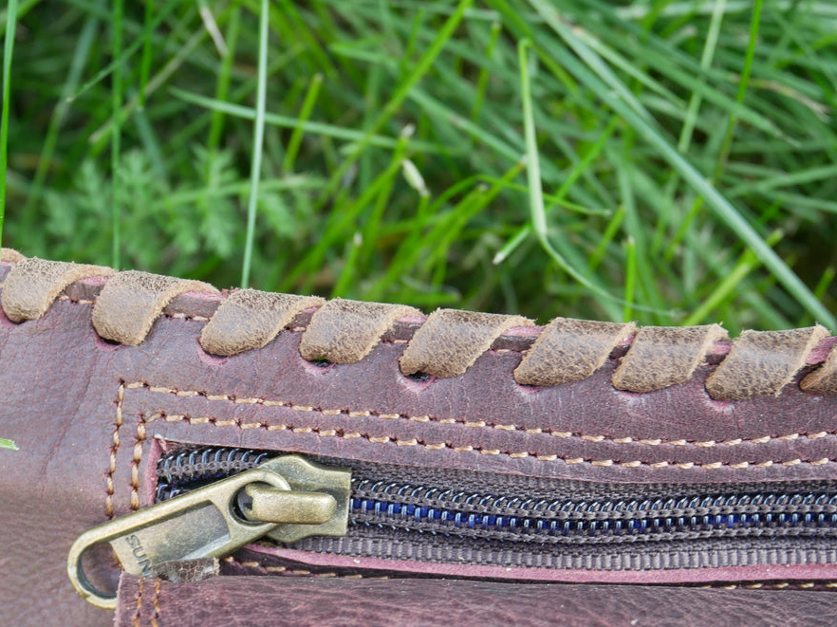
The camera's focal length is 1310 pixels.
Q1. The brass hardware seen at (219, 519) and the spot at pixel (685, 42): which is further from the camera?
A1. the spot at pixel (685, 42)

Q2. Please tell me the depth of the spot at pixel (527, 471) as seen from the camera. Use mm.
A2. 203 mm

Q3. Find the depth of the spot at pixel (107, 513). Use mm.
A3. 203 mm

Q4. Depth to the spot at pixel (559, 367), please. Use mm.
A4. 202 mm

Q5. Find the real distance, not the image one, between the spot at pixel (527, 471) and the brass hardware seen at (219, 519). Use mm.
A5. 48 mm

